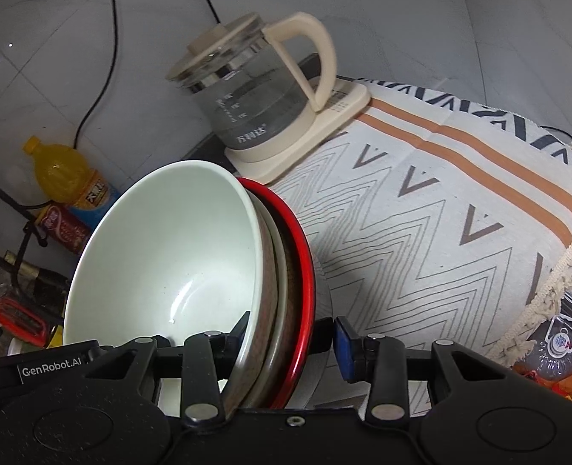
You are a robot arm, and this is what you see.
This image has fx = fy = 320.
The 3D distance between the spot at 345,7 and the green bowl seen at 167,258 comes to 593 mm.
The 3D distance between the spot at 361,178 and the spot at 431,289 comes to 155 mm.
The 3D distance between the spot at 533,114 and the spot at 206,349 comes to 1060 mm.
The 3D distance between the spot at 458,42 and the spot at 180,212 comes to 893 mm.
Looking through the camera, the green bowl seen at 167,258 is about 189 mm away.
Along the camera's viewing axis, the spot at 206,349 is 87 mm out.
